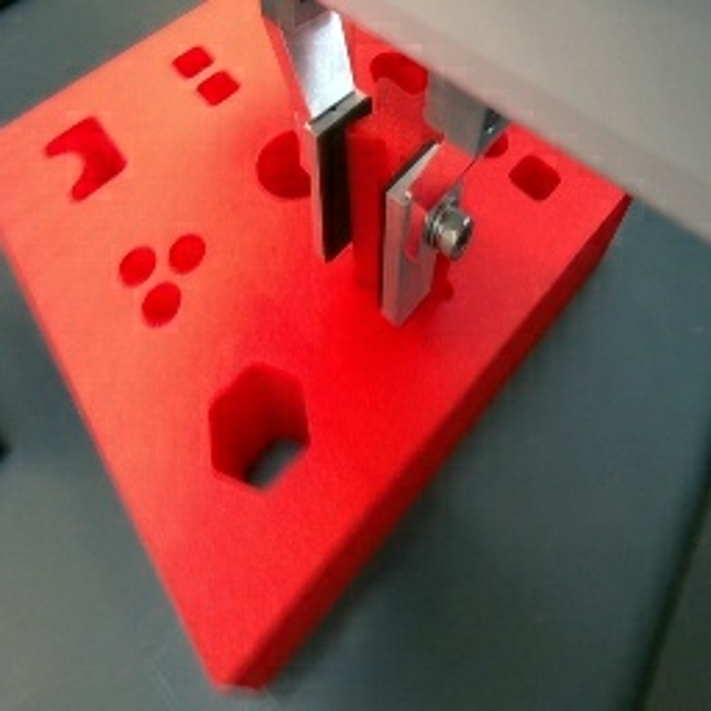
From the viewpoint of this photo, the spot at pixel (504,684) is 15.6 cm away.
Between the spot at pixel (201,54) and the spot at pixel (329,526), the one lying at greater depth is the spot at pixel (201,54).
The spot at pixel (137,445) sits 14.2 cm from the camera.
The spot at pixel (187,123) has a depth from the camera of 20.6 cm.
